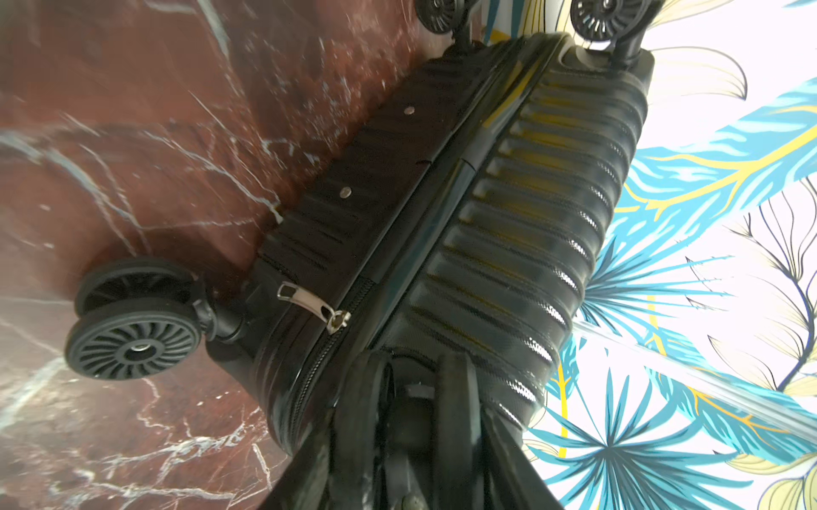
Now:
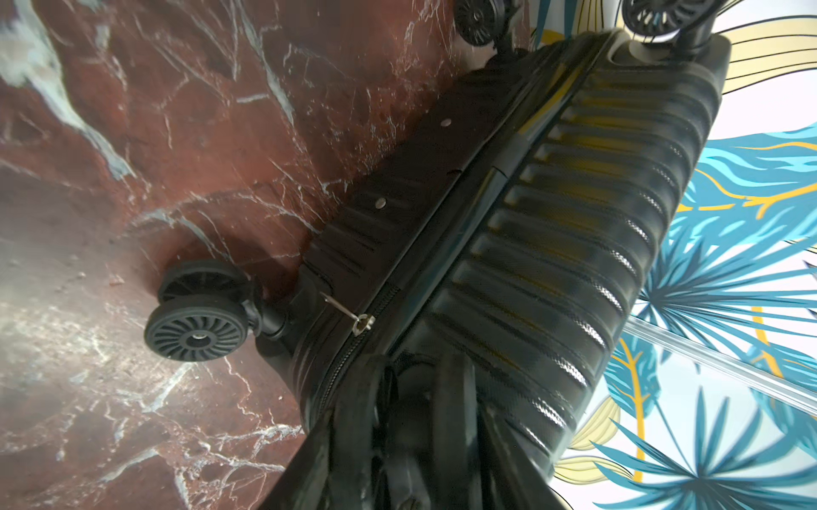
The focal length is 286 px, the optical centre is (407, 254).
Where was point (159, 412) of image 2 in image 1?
[6, 433]
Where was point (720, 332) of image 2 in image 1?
[623, 320]
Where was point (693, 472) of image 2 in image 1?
[604, 442]
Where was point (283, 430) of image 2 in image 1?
[203, 443]
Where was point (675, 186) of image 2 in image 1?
moved
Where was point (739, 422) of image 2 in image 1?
[636, 395]
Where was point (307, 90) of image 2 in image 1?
[247, 19]
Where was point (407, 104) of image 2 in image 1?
[363, 68]
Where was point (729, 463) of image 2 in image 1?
[629, 431]
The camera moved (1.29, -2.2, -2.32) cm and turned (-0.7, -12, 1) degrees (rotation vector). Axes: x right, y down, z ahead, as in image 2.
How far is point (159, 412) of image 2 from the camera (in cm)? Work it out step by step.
Match in image 1: (6, 433)
Lens distortion: small, but non-square pixels can throw off triangulation
Depth ≈ 21.6 cm
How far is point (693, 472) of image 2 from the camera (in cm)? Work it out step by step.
Match in image 1: (604, 442)
Lens distortion: small, but non-square pixels can throw off triangulation
Depth ≈ 61.0 cm
